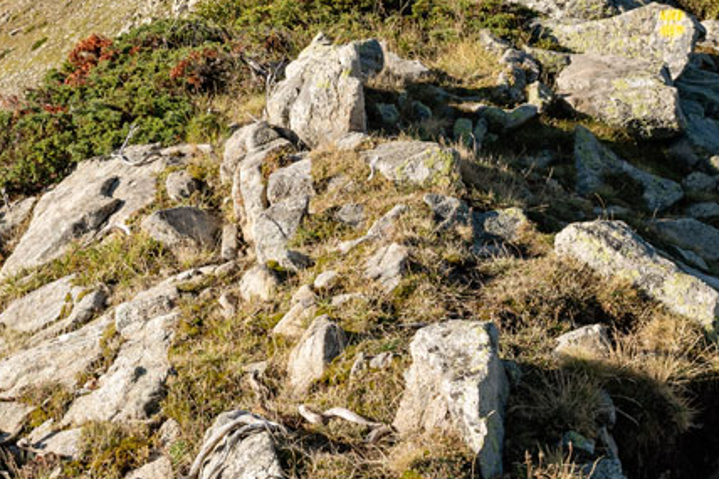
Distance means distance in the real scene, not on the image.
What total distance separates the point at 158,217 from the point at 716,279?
6.74 meters

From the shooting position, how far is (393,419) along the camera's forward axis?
22.4ft

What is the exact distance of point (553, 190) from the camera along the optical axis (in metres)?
11.4

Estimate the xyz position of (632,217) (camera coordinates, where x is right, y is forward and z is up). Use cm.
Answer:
(347, 1151, 30)

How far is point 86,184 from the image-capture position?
1265cm

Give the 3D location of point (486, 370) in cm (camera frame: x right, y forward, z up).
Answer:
(93, 666, -99)

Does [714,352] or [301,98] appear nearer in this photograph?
[714,352]

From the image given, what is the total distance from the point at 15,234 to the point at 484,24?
31.5ft

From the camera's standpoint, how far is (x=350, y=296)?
8.20 m

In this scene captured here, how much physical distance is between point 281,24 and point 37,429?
11.1 metres

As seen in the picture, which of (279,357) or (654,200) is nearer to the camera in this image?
(279,357)

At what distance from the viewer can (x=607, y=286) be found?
8.76m

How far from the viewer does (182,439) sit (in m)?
7.16

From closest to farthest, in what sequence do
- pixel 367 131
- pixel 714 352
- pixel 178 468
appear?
pixel 178 468 → pixel 714 352 → pixel 367 131

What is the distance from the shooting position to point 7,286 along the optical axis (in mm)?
11540

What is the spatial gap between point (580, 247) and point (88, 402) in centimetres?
519

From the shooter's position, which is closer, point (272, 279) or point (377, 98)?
point (272, 279)

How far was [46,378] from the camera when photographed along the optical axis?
8657mm

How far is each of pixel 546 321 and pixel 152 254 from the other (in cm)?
498

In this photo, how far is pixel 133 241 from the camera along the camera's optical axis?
10.8 meters

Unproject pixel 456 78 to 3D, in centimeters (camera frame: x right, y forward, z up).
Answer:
(155, 1448, 272)

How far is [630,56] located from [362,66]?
610 centimetres

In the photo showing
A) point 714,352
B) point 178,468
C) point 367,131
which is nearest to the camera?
point 178,468
